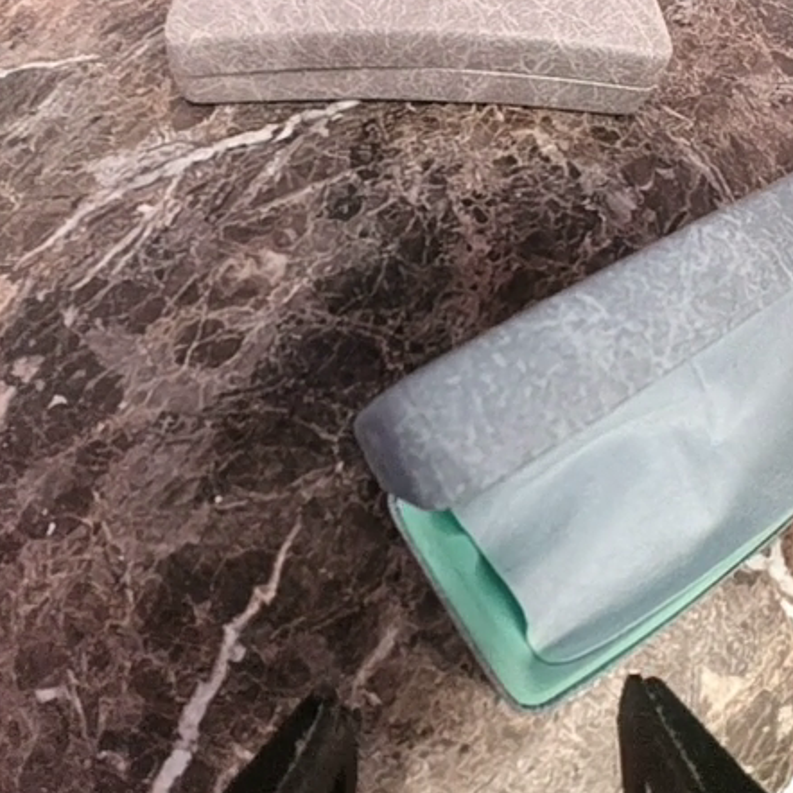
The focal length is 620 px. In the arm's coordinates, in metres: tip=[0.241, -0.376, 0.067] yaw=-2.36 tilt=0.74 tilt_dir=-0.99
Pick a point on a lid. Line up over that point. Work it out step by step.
Lid: at (575, 15)
Spot straight below the gripper: (450, 664)
Gap right in the image ≈ 0.034 m
Gap up in the image ≈ 0.182 m
Image right, in the arm's axes = (cos(yaw), sin(yaw)) = (cos(-2.36), sin(-2.36)) = (-0.710, -0.704)
Image up, in the arm's axes = (-sin(yaw), cos(yaw)) = (0.704, -0.710)
Move = gap right * image right + gap up * image up = 0.034 * (-0.710, -0.704) + 0.182 * (0.704, -0.710) = (0.104, -0.153) m
New position = tip + move = (0.241, -0.376) + (0.104, -0.153) = (0.345, -0.529) m
Distance to move = sqrt(0.104^2 + (-0.153)^2) = 0.185 m
Already lined up (within 0.02 m)? 0.185 >= 0.02, so no
